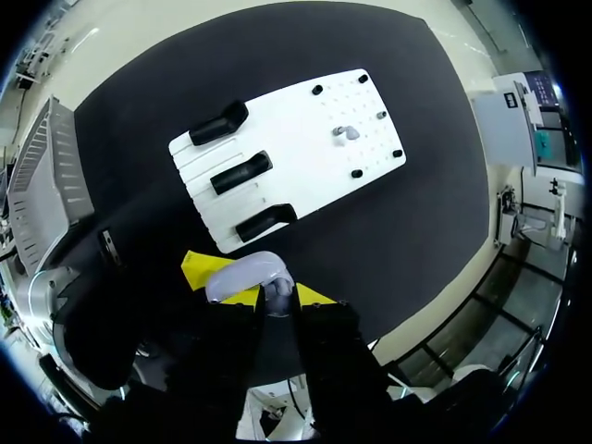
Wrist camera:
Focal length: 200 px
The surface at (270, 85) is how far from the camera?
=> 208 millimetres.
Out of the surface at (394, 210) and the surface at (249, 168), which one is the farther away?
=> The surface at (394, 210).
Camera distance of the surface at (358, 78)?
=> 216 millimetres.
